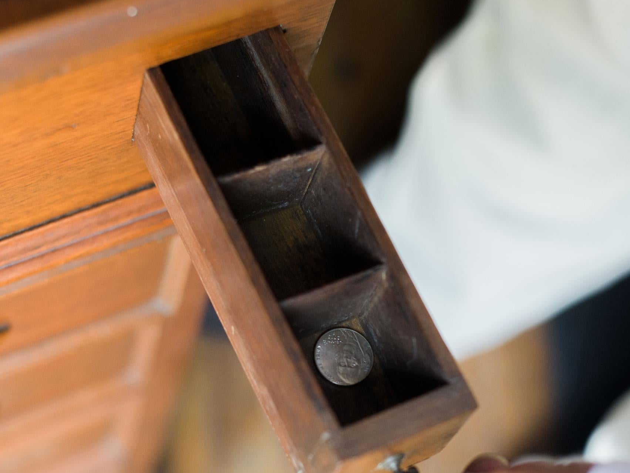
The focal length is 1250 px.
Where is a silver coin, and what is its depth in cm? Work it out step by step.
Location: (343, 356)
Opposite edges: (319, 338), (367, 375)
Size in pixels = sqrt((367 - 319)^2 + (375 - 338)^2) = 61 px
Real size: about 2.4 cm
Depth = focal length * real size / size in pixels = 1250 * 2.4 / 61 = 49.2 cm
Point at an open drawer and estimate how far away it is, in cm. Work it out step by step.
Location: (298, 263)
Opposite edges: (194, 55), (405, 463)
Size in pixels = sqrt((405 - 194)^2 + (463 - 55)^2) = 459 px
Real size: about 17.7 cm
Depth = focal length * real size / size in pixels = 1250 * 17.7 / 459 = 48.2 cm
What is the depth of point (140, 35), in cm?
44.5
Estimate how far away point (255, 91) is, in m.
0.506
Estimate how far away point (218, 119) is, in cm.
50.5
